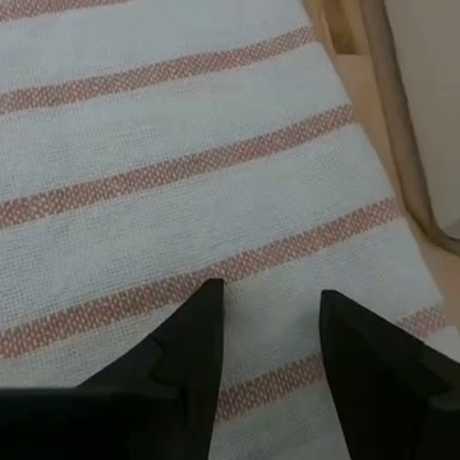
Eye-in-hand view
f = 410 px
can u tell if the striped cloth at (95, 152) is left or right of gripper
left

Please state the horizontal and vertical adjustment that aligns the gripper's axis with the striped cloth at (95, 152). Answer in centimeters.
left: 4.9 cm, up: 3.6 cm

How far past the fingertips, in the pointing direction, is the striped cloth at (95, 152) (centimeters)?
approximately 1.8 cm

